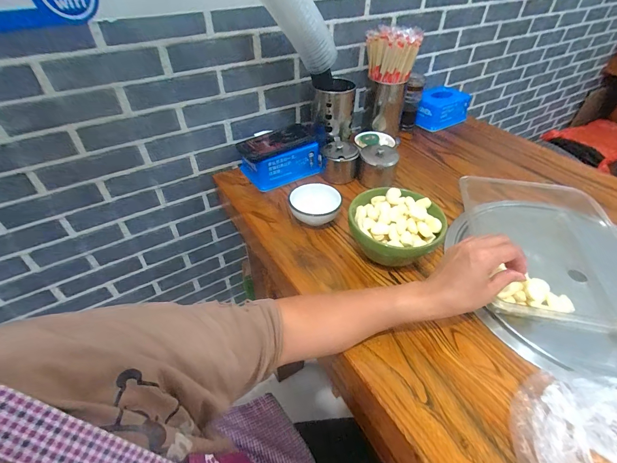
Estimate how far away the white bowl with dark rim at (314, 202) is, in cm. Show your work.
Opposite edges: (288, 203), (341, 203)
Real size ≈ 10.1 cm
Apparent size = 341 − 288 = 53 px
Focal length ≈ 310 px
Distance from the camera = focal length × real size ÷ apparent size = 310 × 10.1 ÷ 53 = 59.1 cm
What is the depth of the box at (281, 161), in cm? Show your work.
Opposite edges: (239, 165), (326, 136)
Real size ≈ 20.1 cm
Apparent size = √((326 − 239)² + (165 − 136)²) = 92 px
Distance from the camera = focal length × real size ÷ apparent size = 310 × 20.1 ÷ 92 = 67.7 cm
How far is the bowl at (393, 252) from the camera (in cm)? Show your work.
Opposite edges: (348, 225), (447, 225)
Real size ≈ 16.4 cm
Apparent size = 447 − 348 = 99 px
Distance from the camera = focal length × real size ÷ apparent size = 310 × 16.4 ÷ 99 = 51.4 cm
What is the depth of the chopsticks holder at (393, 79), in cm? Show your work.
Opposite edges: (397, 26), (370, 129)
Real size ≈ 25.6 cm
Apparent size = √((397 − 370)² + (129 − 26)²) = 106 px
Distance from the camera = focal length × real size ÷ apparent size = 310 × 25.6 ÷ 106 = 74.9 cm
